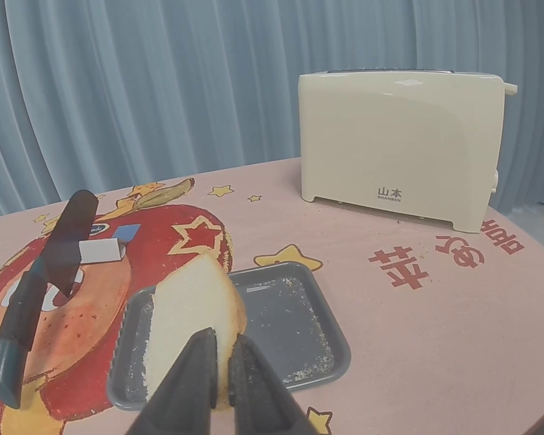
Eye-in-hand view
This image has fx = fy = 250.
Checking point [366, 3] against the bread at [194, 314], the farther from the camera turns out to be point [366, 3].
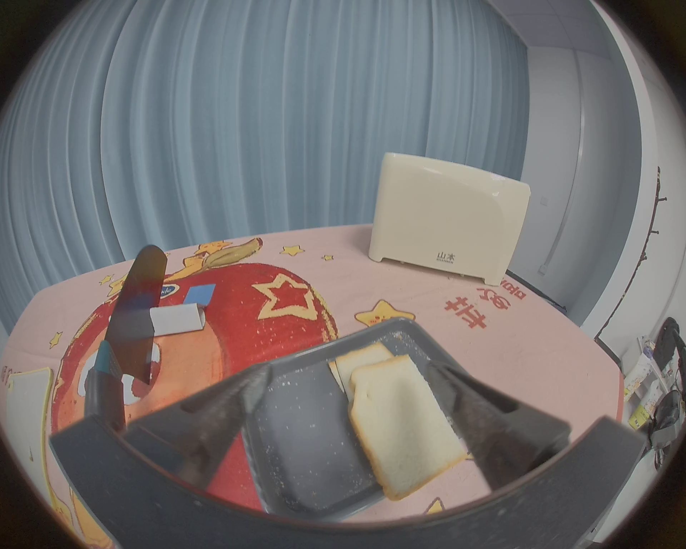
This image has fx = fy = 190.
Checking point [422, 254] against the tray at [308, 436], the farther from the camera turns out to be point [422, 254].
